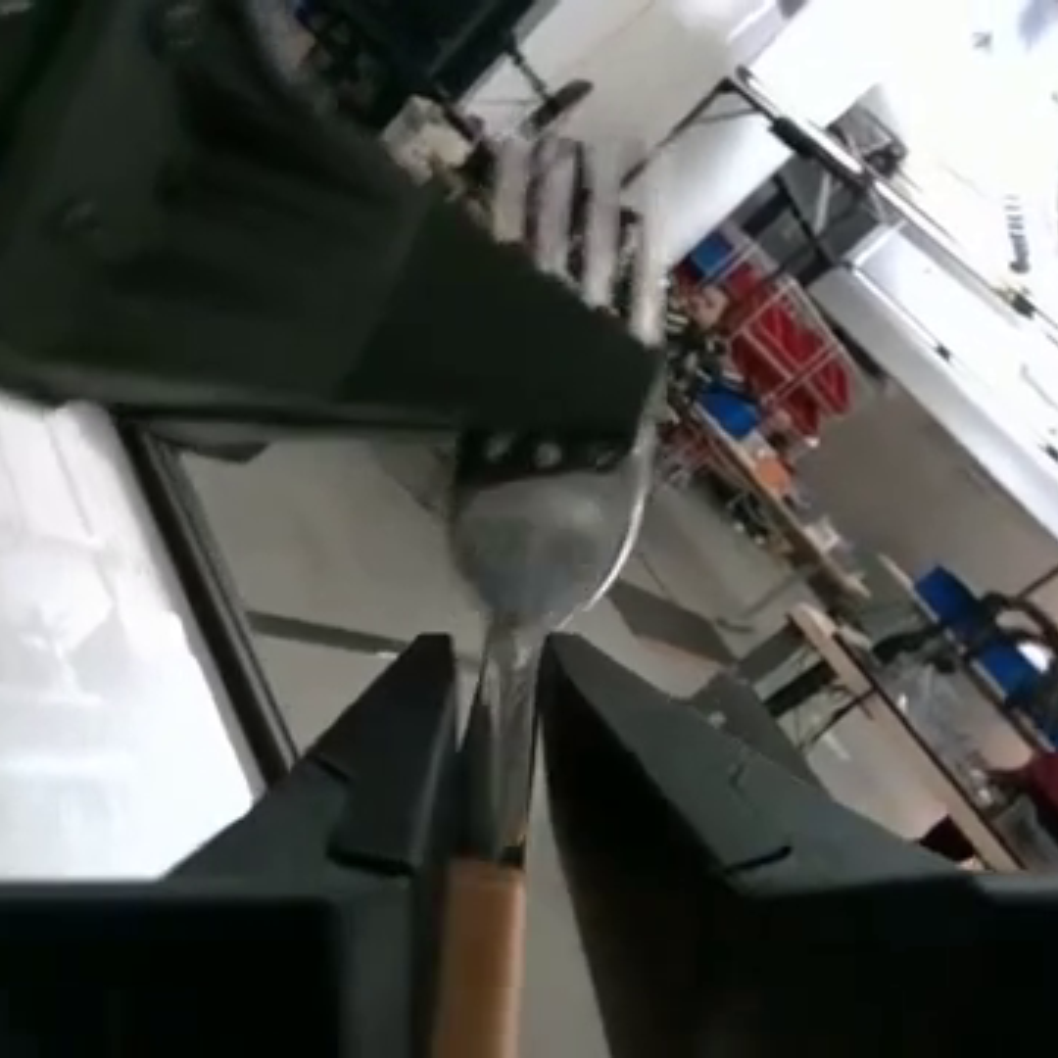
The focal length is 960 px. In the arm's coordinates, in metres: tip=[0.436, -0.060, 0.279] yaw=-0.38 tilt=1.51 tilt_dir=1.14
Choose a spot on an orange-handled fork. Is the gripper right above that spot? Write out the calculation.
Orange-handled fork: pixel (527, 545)
Spot straight below the gripper: below the image
Offset right in the image ≈ -0.010 m
Offset up in the image ≈ 0.006 m
Image right, in the arm's axes = (cos(yaw), sin(yaw)) = (cos(-0.38), sin(-0.38)) = (0.929, -0.371)
Image up, in the arm's axes = (-sin(yaw), cos(yaw)) = (0.371, 0.929)
Move = offset right · image right + offset up · image up = -0.010 · (0.929, -0.371) + 0.006 · (0.371, 0.929) = (-0.007, 0.009) m
Goal = tip + move = (0.436, -0.060) + (-0.007, 0.009) = (0.429, -0.051) m
Distance to move = √((-0.007)² + 0.009²) = 0.011 m
Lined up (within 0.02 m)? 0.011 < 0.02, so yes
